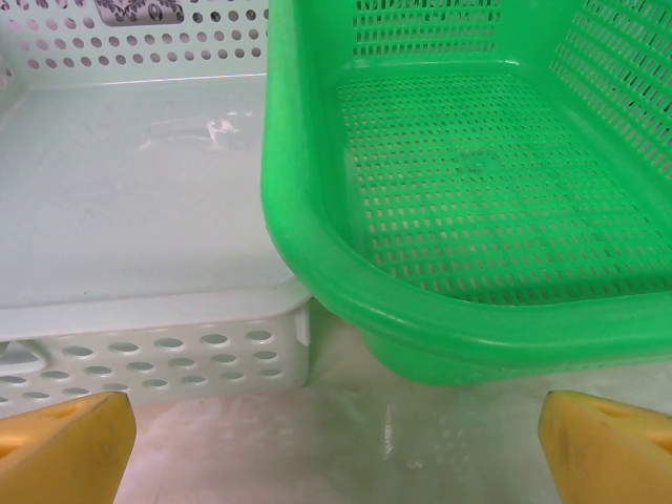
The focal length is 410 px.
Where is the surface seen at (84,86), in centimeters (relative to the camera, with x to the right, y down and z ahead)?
(-22.7, -15.3, 36.8)

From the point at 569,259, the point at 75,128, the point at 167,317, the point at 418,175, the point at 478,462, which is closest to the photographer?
the point at 167,317

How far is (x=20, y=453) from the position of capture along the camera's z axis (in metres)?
0.066

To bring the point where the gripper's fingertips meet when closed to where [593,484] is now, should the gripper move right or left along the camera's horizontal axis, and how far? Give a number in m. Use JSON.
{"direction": "right", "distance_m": 0.048}

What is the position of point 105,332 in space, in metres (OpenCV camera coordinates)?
(-0.070, 0.023, 0.124)

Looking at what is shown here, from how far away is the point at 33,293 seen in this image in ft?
0.699

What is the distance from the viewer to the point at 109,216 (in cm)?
25.2

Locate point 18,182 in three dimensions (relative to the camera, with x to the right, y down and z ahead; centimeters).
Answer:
(-21.5, -5.0, 27.6)

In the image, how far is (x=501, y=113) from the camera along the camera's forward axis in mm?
327

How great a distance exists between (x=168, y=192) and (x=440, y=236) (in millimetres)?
174

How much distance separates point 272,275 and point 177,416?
0.266ft

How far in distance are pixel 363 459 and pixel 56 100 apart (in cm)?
38.3

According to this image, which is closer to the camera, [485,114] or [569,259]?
[569,259]

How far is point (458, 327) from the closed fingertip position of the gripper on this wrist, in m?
0.034

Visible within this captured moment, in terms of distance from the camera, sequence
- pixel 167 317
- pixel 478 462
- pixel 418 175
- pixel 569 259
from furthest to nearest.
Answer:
pixel 418 175 → pixel 569 259 → pixel 478 462 → pixel 167 317

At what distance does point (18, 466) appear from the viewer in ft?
0.205

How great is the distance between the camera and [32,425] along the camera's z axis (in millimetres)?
74

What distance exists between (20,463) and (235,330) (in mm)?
73

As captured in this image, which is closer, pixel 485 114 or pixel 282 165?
pixel 282 165

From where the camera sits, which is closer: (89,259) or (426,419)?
(426,419)

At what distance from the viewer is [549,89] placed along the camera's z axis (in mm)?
353

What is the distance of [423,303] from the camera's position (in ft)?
0.335

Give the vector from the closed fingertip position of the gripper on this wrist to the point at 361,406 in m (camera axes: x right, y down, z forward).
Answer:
(0.010, 0.028, 0.081)

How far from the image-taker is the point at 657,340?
3.79 inches

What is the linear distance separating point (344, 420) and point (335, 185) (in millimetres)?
148

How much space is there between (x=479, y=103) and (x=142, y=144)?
0.266 meters

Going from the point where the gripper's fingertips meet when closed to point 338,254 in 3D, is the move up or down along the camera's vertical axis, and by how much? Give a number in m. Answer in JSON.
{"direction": "up", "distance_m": 0.036}
